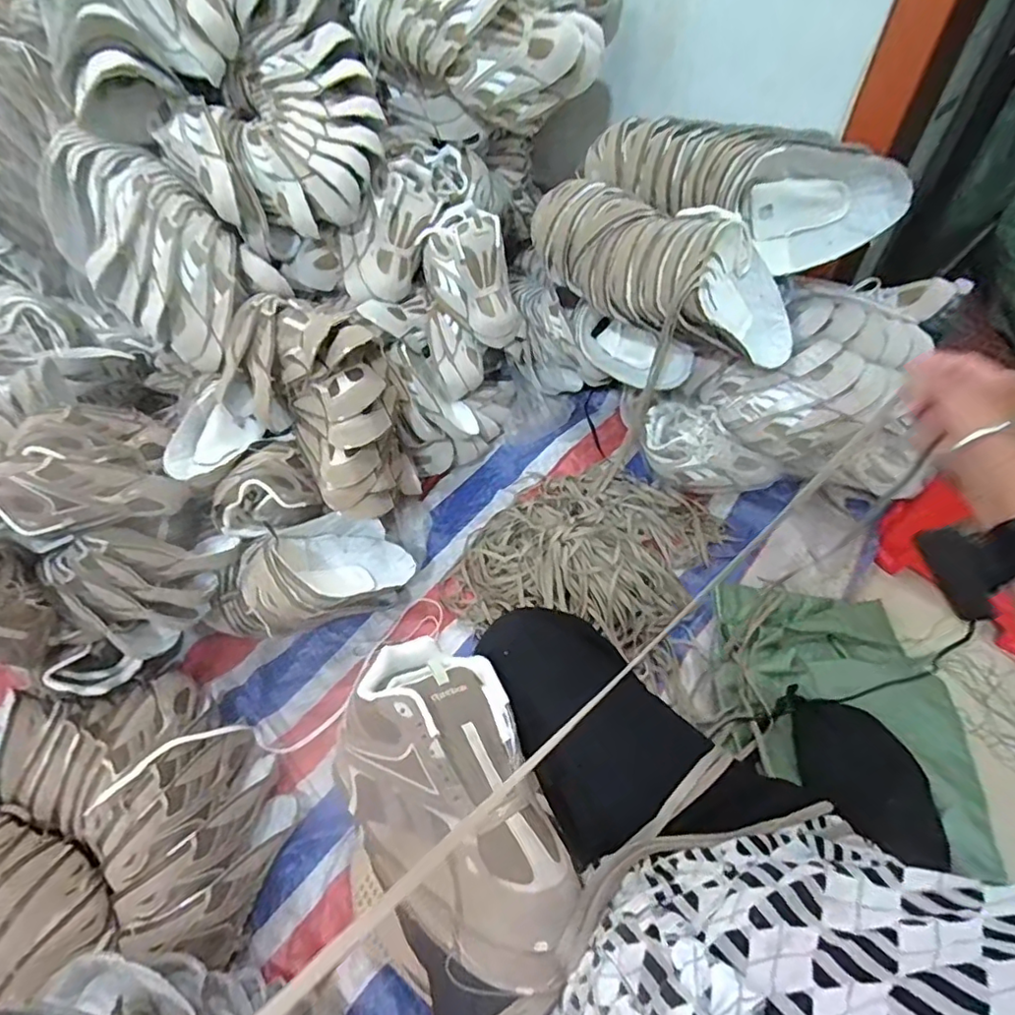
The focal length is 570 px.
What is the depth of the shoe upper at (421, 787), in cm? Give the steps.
Edges: (386, 646), (524, 996)
Real size ≈ 28.2 cm
Size in the image = √((524 - 386)² + (996 - 646)²) = 376 px
Distance from the camera = focal length × real size / size in the image = 570 × 28.2 / 376 = 42.8 cm
